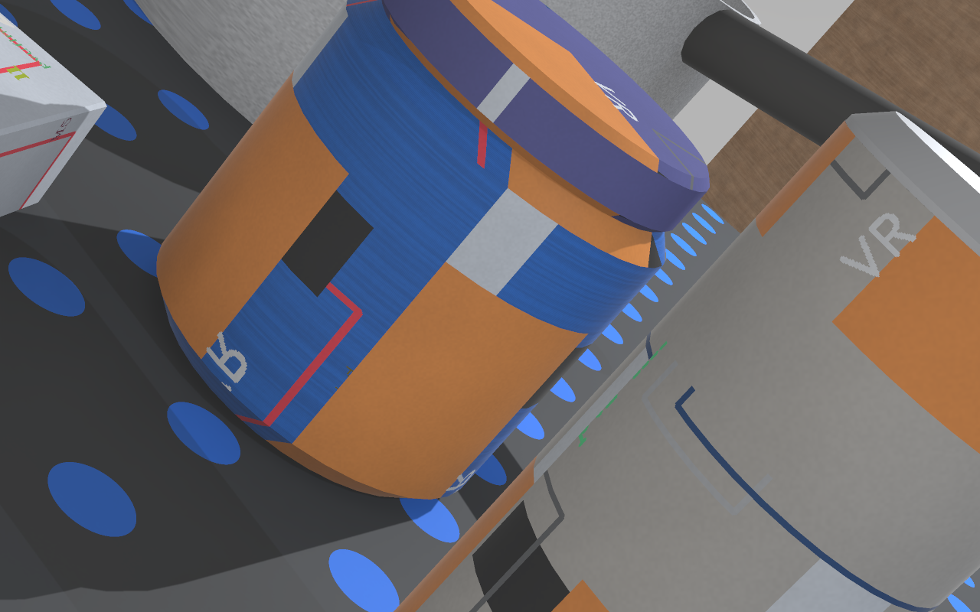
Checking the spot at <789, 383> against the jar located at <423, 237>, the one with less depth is the spot at <789, 383>.
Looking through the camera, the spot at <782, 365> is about 179 millimetres away.
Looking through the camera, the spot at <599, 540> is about 190 millimetres away.
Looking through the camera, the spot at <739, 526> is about 181 millimetres away.
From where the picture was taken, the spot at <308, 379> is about 294 millimetres away.
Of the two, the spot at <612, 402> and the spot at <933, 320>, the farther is the spot at <612, 402>.
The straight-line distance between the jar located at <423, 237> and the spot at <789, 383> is 117 millimetres.
